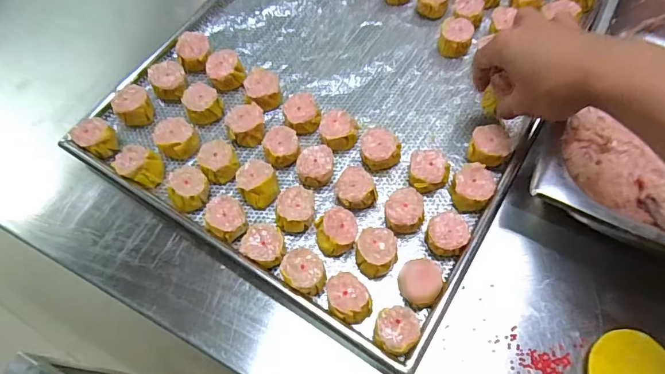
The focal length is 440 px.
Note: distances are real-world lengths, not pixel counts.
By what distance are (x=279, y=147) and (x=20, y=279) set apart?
1315 mm

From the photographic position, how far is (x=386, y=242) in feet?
1.276

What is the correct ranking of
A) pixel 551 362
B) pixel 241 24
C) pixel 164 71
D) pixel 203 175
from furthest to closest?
pixel 241 24
pixel 164 71
pixel 203 175
pixel 551 362

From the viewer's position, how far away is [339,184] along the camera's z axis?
42.1 centimetres

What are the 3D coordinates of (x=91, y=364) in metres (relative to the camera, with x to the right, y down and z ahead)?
(-0.703, 0.517, 1.269)

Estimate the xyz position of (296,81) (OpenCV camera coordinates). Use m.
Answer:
(-0.042, -0.123, 0.506)

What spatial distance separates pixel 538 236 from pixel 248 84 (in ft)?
1.108

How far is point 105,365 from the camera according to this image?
4.243 ft

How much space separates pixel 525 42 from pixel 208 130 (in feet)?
1.063

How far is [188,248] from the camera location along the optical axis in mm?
424

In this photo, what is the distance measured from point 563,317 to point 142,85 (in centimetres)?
49.0

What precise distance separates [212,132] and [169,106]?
0.212 feet

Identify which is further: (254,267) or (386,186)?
(386,186)

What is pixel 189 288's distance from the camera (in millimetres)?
407

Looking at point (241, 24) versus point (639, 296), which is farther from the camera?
point (241, 24)

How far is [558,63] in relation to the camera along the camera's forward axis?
324 millimetres

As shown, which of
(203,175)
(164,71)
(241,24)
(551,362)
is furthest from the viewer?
(241,24)

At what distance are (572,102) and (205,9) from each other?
0.422 metres

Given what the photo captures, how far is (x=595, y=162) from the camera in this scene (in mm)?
403

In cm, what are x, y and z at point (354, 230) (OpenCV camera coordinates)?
(2.0, 4.0, 40.1)

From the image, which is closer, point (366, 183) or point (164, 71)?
point (366, 183)

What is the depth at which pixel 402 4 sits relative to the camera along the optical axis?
55.0 centimetres

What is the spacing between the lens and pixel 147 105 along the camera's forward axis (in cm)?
46.8
